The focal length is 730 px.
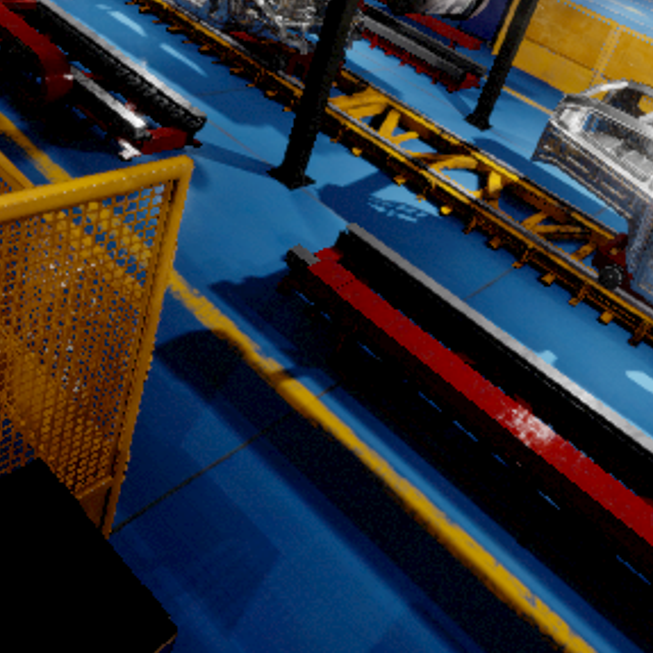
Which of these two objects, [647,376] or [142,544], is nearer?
[142,544]

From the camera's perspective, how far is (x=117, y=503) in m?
4.25

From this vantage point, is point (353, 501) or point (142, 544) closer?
point (142, 544)

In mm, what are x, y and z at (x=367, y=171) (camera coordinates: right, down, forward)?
(463, -1747, 7907)

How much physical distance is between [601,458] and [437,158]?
4194 millimetres

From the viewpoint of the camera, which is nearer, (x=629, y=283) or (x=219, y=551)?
(x=219, y=551)

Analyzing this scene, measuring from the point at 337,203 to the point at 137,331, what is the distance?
4.35 metres

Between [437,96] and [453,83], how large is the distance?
53 centimetres

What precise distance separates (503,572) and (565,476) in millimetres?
672

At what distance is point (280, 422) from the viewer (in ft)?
16.3

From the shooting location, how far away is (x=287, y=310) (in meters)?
5.79

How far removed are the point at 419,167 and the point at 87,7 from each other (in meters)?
5.08

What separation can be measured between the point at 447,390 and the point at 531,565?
1110 mm

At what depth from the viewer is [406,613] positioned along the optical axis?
423 cm

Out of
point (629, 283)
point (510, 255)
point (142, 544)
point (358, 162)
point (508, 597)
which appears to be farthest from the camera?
point (358, 162)

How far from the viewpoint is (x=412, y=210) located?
7.53 meters

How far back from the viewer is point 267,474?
15.2 ft

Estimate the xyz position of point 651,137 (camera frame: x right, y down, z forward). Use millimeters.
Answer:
(2842, -1643, 5960)

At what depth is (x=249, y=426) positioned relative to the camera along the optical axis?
4861 mm

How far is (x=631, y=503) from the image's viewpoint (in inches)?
172

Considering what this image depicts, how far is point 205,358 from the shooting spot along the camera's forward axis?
5.19 m

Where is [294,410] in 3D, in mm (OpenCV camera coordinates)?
(-192, 501, 5057)

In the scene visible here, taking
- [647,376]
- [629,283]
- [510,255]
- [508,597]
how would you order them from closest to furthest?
[508,597] → [647,376] → [629,283] → [510,255]
